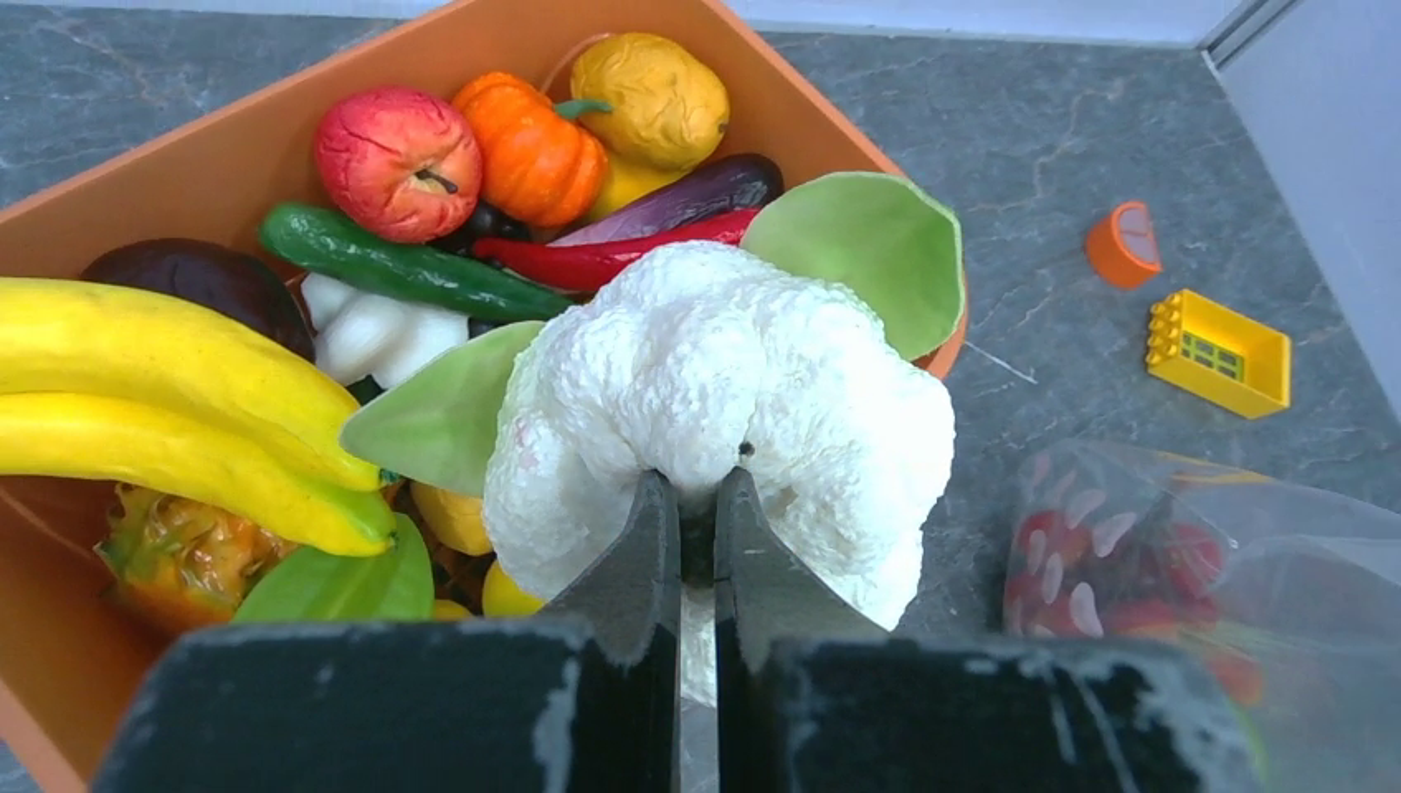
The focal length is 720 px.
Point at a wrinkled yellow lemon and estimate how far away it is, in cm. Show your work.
Position in the image: (635, 73)
Opposite edges: (585, 50), (712, 150)
Size in the image = √((712 − 585)² + (150 − 50)²) = 162 px
Physical size ≈ 8.4 cm
Distance from the camera = focal length × physical size / size in the image = 720 × 8.4 / 162 = 37.3 cm
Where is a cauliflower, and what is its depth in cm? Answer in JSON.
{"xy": [722, 354], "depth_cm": 14.2}
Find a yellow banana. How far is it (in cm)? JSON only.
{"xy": [104, 339], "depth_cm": 22.1}
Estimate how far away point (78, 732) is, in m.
0.21
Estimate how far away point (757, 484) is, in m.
0.15
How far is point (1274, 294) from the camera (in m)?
0.62
